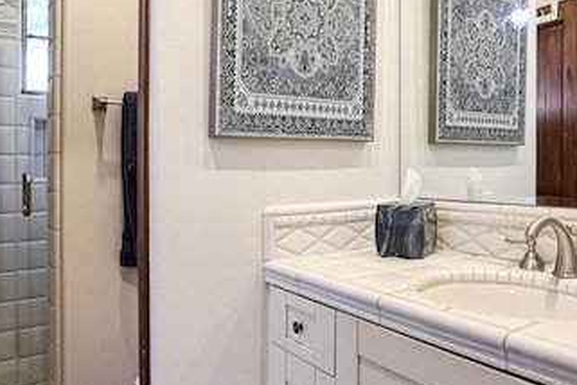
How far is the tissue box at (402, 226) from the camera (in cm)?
135.6
